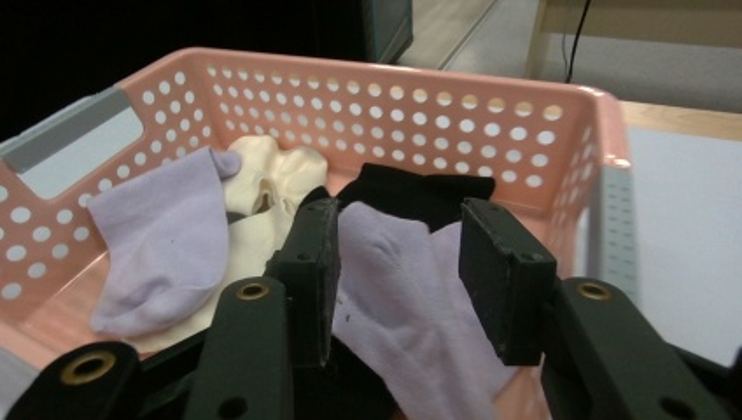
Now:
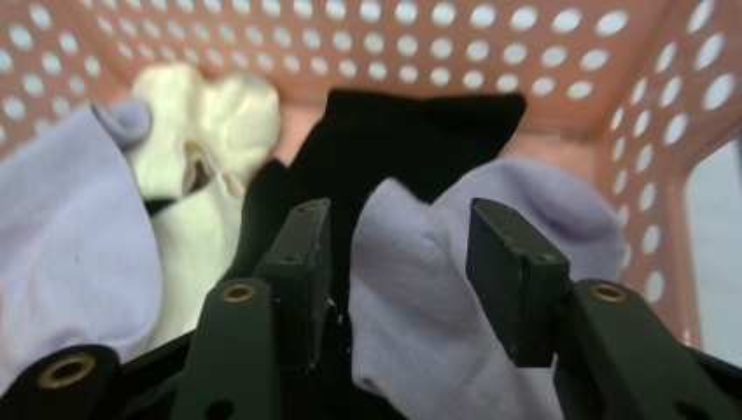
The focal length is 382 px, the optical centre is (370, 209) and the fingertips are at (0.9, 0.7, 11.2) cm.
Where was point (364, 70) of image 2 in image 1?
[389, 154]
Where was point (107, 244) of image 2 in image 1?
[195, 233]
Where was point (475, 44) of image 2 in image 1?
[462, 143]
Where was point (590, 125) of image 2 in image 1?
[544, 209]
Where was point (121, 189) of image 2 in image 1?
[213, 202]
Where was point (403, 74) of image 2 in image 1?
[415, 159]
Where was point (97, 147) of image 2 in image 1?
[205, 174]
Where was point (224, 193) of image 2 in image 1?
[283, 211]
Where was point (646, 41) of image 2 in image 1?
[567, 152]
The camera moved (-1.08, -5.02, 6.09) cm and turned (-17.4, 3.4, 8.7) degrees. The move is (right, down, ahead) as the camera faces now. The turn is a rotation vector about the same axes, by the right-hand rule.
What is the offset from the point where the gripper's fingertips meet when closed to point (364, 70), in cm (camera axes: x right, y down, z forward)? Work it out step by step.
Match in image 1: (389, 154)
Lens distortion: small
Without the rotation = (389, 154) rotated by (17.4, -3.4, -8.7) degrees = (348, 26)
Disparity in y = 26 − 70 = -44 px
Pixels from centre = 26 − 209 = -183 px
Depth = (focal length × move down − pixels from centre × move ahead) / disparity = (382 × (-5.02) − (-183) × 6.09) / (-44) = (-1917.64 − (-1114.47)) / (-44) = -803.17 / (-44) = 18.3 cm
Right of the camera = (x − centre x) × depth / focal length = (364 − 370) × 18.3 / 382 = -0.3 cm
Down from the camera = (y − centre y) × depth / focal length = (70 − 209) × 18.3 / 382 = -6.7 cm
From the fingertips = (right, down, depth) − fingertips = (-0.3, -6.7, 18.3) − (0.9, 0.7, 11.2) = (-1.2, -7.4, 7.1) cm
Between the fingers? no
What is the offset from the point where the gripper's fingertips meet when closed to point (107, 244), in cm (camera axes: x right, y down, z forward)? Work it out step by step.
Match in image 1: (195, 233)
Lens distortion: small
Without the rotation = (195, 233) rotated by (17.4, -3.4, -8.7) degrees = (160, 144)
Disparity in y = 144 − 244 = -100 px
Pixels from centre = 144 − 209 = -65 px
Depth = (focal length × move down − pixels from centre × move ahead) / disparity = (382 × (-5.02) − (-65) × 6.09) / (-100) = (-1917.64 − (-395.85)) / (-100) = -1521.79 / (-100) = 15.2 cm
Right of the camera = (x − centre x) × depth / focal length = (107 − 370) × 15.2 / 382 = -10.5 cm
Down from the camera = (y − centre y) × depth / focal length = (244 − 209) × 15.2 / 382 = 1.4 cm
From the fingertips = (right, down, depth) − fingertips = (-10.5, 1.4, 15.2) − (0.9, 0.7, 11.2) = (-11.4, 0.7, 4.0) cm
Between the fingers? no
